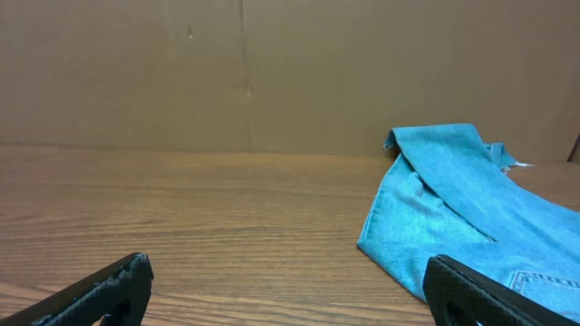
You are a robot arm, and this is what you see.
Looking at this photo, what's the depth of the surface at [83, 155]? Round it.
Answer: That's 63 cm.
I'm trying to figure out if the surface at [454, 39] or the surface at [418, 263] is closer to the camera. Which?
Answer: Closer: the surface at [418, 263]
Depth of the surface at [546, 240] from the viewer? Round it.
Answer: Its depth is about 38 cm.
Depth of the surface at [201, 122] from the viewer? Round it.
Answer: Around 62 cm.
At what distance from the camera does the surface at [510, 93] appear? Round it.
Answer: Its depth is about 56 cm.
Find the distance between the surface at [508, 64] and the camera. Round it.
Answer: I'd estimate 53 cm.
